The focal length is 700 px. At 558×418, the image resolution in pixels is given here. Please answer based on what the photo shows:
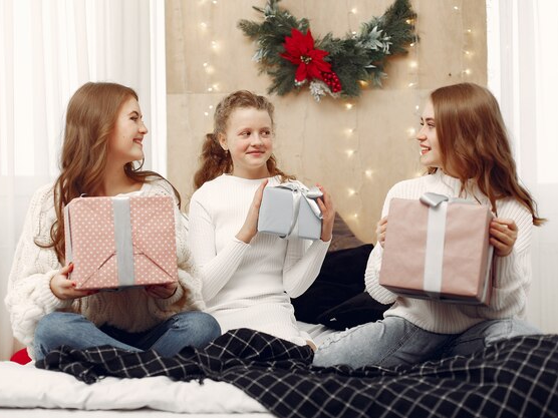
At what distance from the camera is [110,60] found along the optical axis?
126 inches

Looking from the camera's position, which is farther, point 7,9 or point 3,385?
point 7,9

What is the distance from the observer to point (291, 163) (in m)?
3.32

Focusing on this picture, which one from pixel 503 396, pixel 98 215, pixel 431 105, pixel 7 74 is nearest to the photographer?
pixel 503 396

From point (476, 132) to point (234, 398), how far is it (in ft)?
3.56

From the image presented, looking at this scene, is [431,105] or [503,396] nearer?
[503,396]

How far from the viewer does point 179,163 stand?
10.9 feet

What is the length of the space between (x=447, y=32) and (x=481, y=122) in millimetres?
1414

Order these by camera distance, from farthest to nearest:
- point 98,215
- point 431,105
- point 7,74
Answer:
point 7,74 → point 431,105 → point 98,215

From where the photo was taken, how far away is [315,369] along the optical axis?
1615 mm

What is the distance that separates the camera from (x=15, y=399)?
142cm

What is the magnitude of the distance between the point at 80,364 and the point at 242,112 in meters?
1.10

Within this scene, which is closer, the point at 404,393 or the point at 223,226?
the point at 404,393

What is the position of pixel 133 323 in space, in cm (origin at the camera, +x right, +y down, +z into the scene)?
(-42, 33, 201)

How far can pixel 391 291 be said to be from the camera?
1808 millimetres

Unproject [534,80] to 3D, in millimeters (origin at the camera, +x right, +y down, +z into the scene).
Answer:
(1168, -588, 3189)

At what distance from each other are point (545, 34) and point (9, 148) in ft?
8.07

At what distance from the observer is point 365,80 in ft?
10.6

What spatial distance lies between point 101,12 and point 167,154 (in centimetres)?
71

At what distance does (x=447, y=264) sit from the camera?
1655 millimetres

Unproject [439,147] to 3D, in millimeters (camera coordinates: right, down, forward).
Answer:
(468, -179, 2042)

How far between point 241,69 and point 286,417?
89.0 inches

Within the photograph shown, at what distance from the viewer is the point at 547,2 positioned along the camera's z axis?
3.19 meters
